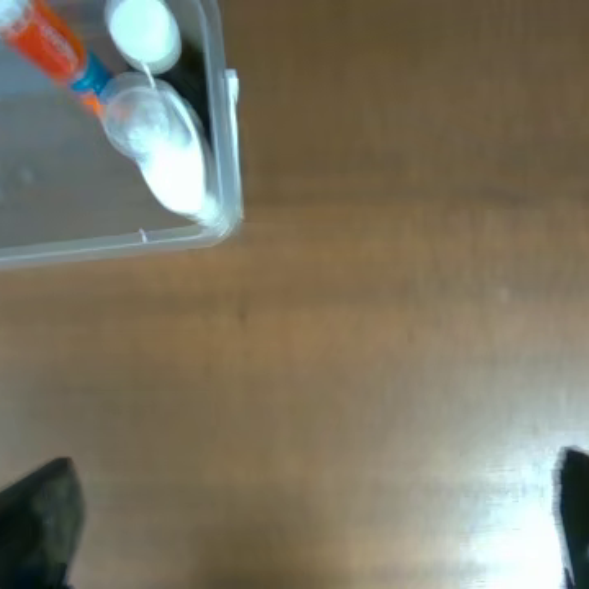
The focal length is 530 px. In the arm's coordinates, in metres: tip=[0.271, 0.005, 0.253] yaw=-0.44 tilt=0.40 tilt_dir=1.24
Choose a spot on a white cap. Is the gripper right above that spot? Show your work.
White cap: at (141, 26)
Where the gripper would land: (319, 333)
Offset right in the image: about -0.081 m
Offset up in the image: about 0.154 m
Image right, in the arm's axes = (cos(yaw), sin(yaw)) = (cos(-0.44), sin(-0.44)) = (0.905, -0.426)
Image up, in the arm's axes = (-sin(yaw), cos(yaw)) = (0.426, 0.905)
Move = offset right * image right + offset up * image up = -0.081 * (0.905, -0.426) + 0.154 * (0.426, 0.905) = (-0.008, 0.174) m
Goal = tip + move = (0.271, 0.005) + (-0.008, 0.174) = (0.263, 0.179) m
Distance to move = sqrt((-0.008)^2 + 0.174^2) = 0.174 m
Lined up (within 0.02 m)? 0.174 >= 0.02, so no
